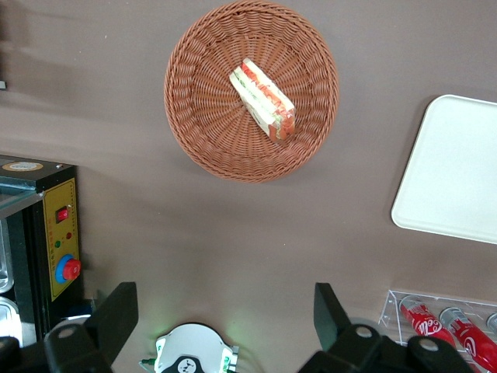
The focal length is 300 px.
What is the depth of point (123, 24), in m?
0.52
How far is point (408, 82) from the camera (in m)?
0.54
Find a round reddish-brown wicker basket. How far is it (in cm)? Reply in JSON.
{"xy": [202, 116], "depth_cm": 56.1}
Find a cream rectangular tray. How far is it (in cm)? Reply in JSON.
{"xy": [457, 172], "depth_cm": 57.9}
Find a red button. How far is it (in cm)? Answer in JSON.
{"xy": [67, 235], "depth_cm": 60.6}
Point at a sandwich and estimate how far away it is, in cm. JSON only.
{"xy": [262, 99], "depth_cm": 46.1}
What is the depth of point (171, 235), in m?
0.65
